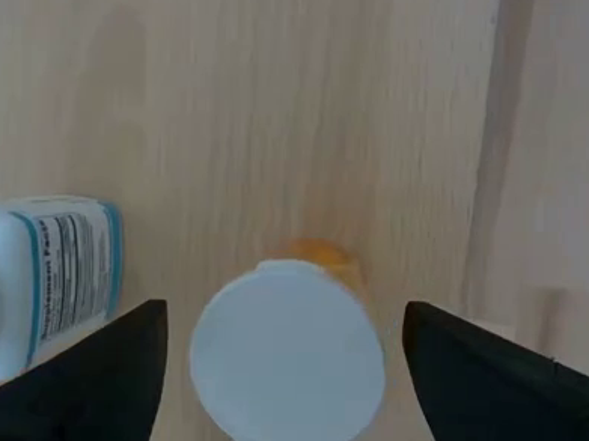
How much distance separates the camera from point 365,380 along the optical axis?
0.319 ft

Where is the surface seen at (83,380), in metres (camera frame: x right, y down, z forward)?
(-0.029, 0.022, 0.065)

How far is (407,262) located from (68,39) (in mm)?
136

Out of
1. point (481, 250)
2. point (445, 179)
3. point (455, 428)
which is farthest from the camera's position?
point (481, 250)

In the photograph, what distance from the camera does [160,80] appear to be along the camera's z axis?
161 mm

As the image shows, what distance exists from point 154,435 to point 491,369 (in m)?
0.14

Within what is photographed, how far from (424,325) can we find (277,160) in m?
0.08

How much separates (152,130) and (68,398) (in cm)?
11.8

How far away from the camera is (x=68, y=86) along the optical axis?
0.540ft

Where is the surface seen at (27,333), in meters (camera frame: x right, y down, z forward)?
(-0.066, 0.028, 0.114)

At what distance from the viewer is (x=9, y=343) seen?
0.11m

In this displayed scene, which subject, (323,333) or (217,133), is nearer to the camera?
(323,333)

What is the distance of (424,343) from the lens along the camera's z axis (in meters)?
0.10

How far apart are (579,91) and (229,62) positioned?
0.22 m

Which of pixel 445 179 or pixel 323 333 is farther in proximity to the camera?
pixel 445 179

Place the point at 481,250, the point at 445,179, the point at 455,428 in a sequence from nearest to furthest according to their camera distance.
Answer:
the point at 455,428
the point at 445,179
the point at 481,250

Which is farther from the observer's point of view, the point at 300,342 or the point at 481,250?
the point at 481,250

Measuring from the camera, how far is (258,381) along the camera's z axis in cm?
9.9

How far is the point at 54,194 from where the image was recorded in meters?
0.17

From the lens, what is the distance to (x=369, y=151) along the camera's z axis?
15.7 cm

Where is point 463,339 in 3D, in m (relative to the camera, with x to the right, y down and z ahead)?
(0.029, 0.021, 0.086)

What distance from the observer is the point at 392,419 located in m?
0.17

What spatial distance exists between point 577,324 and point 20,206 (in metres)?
0.30
